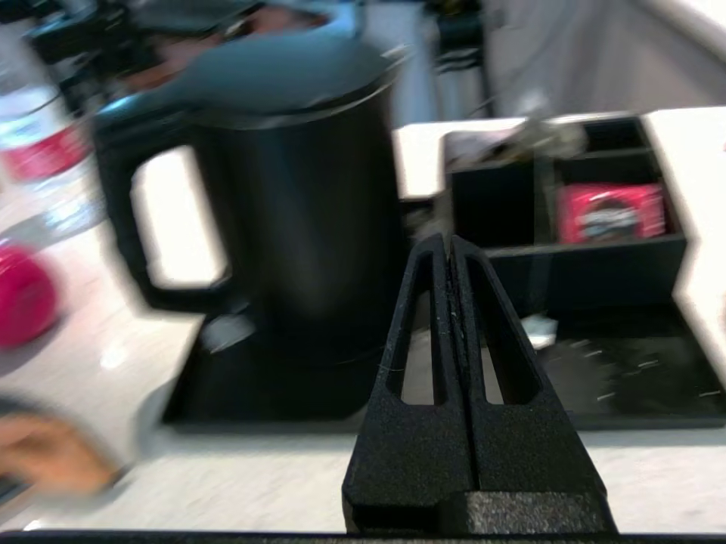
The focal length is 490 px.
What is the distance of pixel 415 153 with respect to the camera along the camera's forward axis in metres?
0.565

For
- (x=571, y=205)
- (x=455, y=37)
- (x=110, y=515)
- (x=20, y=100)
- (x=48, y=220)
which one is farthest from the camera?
(x=455, y=37)

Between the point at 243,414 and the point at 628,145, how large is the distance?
0.353 meters

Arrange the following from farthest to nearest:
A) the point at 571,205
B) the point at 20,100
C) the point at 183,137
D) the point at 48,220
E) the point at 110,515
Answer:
1. the point at 48,220
2. the point at 20,100
3. the point at 571,205
4. the point at 110,515
5. the point at 183,137

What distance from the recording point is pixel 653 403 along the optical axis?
29.8cm

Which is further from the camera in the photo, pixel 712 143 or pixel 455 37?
pixel 455 37

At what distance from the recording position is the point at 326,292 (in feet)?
1.069

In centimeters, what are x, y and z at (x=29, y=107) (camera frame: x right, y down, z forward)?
(-28.7, -14.3, 45.2)

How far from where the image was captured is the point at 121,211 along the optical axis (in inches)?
10.45

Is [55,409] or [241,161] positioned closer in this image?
[241,161]

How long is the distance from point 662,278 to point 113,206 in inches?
13.44

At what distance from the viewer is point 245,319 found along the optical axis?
0.355 m

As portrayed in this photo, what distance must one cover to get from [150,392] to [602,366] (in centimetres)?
32.3

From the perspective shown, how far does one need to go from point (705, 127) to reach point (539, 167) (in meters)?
0.326

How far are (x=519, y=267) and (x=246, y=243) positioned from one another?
17.8 centimetres

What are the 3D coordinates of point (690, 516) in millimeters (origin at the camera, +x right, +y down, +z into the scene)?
(182, 136, 254)

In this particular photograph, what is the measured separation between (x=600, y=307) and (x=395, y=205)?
6.68 inches

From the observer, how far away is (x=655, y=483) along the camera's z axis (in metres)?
0.270

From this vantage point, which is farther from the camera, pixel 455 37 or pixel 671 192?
pixel 455 37

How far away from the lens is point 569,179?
0.370 meters

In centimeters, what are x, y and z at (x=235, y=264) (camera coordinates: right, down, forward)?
(-7.8, -0.5, 31.6)

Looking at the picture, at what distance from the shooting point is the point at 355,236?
0.306 meters

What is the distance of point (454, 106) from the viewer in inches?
62.00
